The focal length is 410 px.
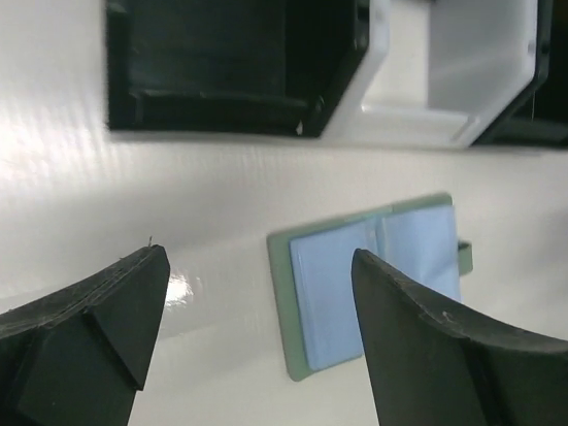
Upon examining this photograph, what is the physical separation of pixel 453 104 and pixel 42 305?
10.98 inches

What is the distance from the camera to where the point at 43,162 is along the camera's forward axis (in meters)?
0.21

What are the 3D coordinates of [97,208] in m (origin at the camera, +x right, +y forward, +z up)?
(-0.107, 0.225, 0.003)

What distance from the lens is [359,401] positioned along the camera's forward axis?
312mm

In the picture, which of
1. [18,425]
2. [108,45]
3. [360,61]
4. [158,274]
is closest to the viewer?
[18,425]

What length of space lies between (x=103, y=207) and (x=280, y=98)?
0.388 ft

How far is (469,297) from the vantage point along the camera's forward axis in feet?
1.15

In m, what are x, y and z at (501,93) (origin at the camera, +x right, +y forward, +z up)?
(0.135, 0.253, 0.075)

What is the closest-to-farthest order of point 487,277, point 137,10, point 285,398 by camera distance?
point 137,10, point 285,398, point 487,277

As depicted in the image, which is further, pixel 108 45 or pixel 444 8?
pixel 444 8

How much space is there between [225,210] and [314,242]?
2.69 inches

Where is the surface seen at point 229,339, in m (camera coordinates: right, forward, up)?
(-0.036, 0.264, -0.083)

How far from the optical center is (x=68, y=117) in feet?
0.71

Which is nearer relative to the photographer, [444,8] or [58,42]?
[58,42]

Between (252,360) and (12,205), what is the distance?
17.3 centimetres

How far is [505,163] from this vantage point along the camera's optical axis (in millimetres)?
355

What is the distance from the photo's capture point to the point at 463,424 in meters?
0.07

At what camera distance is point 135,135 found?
230 millimetres

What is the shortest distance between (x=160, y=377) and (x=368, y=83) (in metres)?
0.21

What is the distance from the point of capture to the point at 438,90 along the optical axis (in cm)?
29.7

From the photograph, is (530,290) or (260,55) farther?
(530,290)

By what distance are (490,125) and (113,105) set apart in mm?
235

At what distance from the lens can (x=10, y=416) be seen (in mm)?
63
